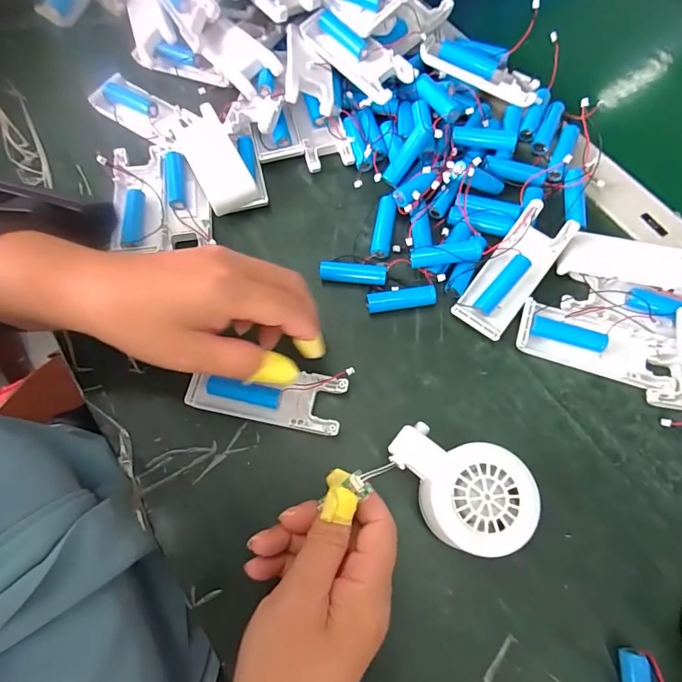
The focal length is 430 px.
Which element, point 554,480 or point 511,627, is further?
point 554,480

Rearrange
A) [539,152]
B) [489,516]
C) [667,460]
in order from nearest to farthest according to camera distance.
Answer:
[489,516] → [667,460] → [539,152]

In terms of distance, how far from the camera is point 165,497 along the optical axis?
0.285 metres

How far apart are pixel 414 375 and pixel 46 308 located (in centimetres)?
22.6

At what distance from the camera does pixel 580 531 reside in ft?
0.900

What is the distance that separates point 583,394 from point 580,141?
8.46 inches

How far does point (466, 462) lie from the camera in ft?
0.796

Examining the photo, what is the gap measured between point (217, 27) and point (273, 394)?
13.21 inches

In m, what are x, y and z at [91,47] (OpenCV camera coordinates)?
(-0.250, -0.293, 0.433)

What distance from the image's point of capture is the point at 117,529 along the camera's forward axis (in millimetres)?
273

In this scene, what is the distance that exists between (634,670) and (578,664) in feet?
0.091

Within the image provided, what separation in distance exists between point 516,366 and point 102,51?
489mm

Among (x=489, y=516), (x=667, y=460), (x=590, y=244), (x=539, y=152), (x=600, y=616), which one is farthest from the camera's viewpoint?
(x=539, y=152)

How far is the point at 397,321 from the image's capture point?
324 millimetres

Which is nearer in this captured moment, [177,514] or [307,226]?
[177,514]

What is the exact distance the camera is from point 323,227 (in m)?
0.352

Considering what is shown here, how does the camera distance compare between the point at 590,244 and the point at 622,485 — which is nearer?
the point at 622,485

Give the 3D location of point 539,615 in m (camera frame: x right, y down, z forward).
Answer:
(0.119, 0.164, 0.260)

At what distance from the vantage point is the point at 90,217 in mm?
286

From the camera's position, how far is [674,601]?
25.8 cm

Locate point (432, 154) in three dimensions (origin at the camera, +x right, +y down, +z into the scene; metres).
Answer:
(0.073, -0.150, 0.348)

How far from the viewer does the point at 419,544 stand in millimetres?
271

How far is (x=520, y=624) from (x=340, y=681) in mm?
126
